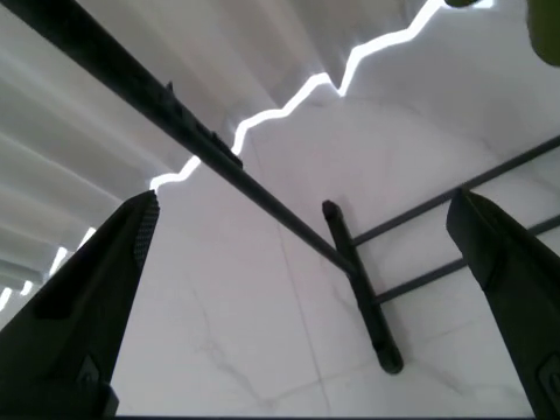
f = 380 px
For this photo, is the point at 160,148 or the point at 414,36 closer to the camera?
The point at 414,36.
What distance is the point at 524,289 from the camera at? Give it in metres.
0.159 meters.
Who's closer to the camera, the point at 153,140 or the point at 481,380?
The point at 481,380.
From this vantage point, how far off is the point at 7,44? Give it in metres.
0.844 meters.
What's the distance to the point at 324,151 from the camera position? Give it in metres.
1.008 meters.
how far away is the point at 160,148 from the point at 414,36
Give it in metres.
0.802 meters.
